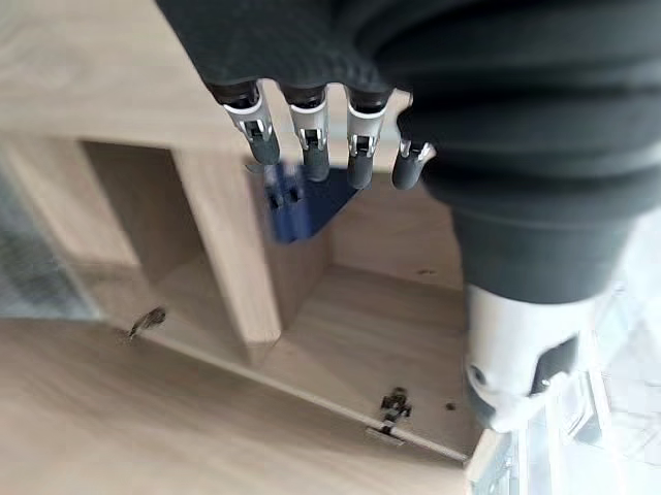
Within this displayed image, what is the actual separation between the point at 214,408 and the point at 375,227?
17.30 inches

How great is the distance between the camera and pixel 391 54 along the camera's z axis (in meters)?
0.06

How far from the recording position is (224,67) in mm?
81

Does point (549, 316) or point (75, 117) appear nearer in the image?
point (549, 316)

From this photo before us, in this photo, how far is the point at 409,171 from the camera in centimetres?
15.5

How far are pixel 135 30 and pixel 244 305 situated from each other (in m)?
0.38

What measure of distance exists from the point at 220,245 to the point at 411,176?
36.5 centimetres

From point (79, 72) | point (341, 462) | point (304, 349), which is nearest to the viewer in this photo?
point (79, 72)

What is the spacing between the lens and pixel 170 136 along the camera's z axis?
0.35m

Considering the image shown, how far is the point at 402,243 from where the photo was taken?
2.173 ft

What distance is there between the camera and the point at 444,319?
0.61 metres

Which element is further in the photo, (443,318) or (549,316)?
(443,318)

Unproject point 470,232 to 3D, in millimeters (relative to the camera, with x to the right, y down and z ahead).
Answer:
(28, -7, 69)

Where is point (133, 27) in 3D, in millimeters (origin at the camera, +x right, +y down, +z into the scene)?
(-179, -207, 285)

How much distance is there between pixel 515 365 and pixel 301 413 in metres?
0.49

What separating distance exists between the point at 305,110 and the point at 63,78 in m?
0.39

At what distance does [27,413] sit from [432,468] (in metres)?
0.66

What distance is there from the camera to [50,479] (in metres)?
0.47

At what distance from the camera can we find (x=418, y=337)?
580 millimetres

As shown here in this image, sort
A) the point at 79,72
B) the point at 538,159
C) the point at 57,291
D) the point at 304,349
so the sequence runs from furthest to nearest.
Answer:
the point at 57,291
the point at 304,349
the point at 79,72
the point at 538,159

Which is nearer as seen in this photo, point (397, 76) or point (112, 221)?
point (397, 76)

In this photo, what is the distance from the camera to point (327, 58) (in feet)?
0.22

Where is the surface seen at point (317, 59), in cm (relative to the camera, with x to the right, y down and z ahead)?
(-0.4, -4.3, 6.9)
